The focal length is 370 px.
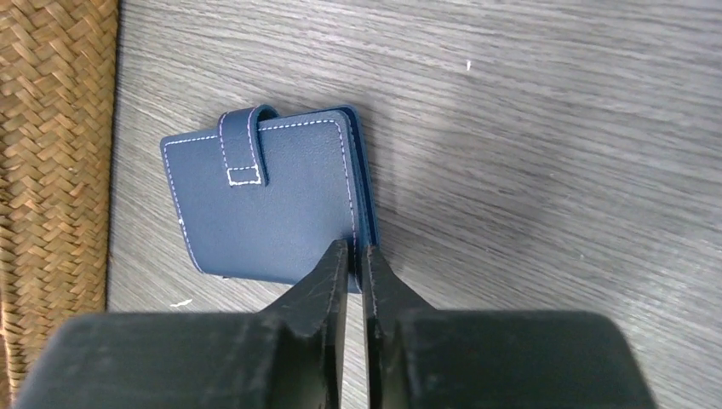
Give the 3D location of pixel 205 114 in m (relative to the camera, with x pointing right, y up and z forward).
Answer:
(-0.082, 0.048, 0.191)

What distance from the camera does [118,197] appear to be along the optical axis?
249 mm

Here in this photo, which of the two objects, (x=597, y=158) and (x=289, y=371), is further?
(x=597, y=158)

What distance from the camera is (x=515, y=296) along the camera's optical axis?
0.441ft

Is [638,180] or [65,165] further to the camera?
[65,165]

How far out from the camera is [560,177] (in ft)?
0.39

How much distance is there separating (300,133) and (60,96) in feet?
0.50

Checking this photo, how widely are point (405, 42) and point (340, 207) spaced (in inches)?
2.57

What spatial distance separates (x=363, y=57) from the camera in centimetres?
14.2

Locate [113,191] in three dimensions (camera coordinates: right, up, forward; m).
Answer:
(-0.171, 0.010, 0.250)

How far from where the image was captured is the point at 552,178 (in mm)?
120

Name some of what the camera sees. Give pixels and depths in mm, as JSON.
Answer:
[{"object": "navy-blue card holder", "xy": [272, 200], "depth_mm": 154}]

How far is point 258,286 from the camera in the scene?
0.20 metres

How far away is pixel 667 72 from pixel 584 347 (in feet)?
0.35

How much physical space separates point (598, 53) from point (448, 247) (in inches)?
3.12

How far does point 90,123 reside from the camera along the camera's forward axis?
214mm

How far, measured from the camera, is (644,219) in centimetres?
11.0

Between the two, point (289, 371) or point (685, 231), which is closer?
point (289, 371)
